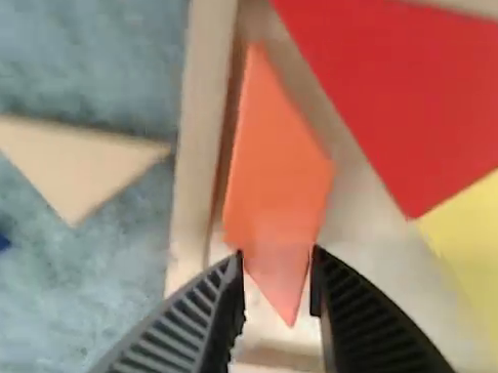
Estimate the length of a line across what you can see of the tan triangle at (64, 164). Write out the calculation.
Real size ≈ 2.3 cm
Edge pixels: (56, 211), (72, 127)
Size in the image = √((72 − 56)² + (211 − 127)²) = 86 px
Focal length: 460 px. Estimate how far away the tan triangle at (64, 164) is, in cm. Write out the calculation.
Distance from the camera = focal length × real size / size in the image = 460 × 2.3 / 86 = 12.3 cm
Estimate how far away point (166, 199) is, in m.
0.13
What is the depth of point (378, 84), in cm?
11.3
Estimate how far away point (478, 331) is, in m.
0.15
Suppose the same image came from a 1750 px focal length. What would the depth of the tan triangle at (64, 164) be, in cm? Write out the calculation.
Distance from the camera = focal length × real size / size in the image = 1750 × 2.3 / 86 = 46.8 cm
